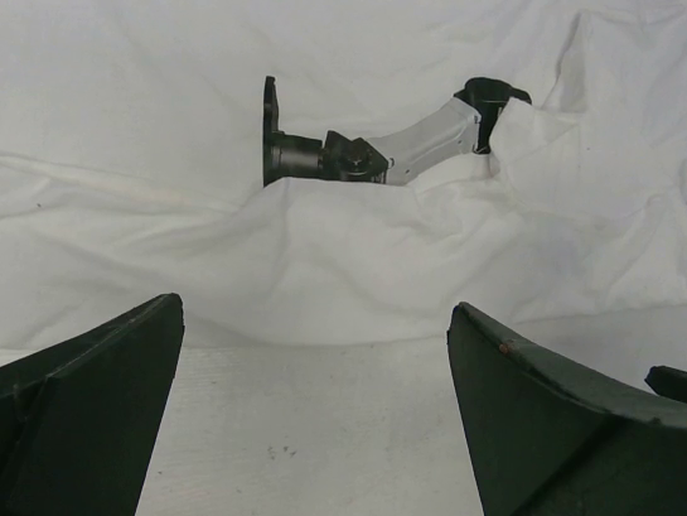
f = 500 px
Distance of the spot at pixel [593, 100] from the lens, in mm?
~455mm
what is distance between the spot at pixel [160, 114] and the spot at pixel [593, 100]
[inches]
~14.8in
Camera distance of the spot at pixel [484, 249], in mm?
~423mm
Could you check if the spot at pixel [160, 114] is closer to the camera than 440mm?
yep
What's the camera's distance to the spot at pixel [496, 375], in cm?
~10.6cm
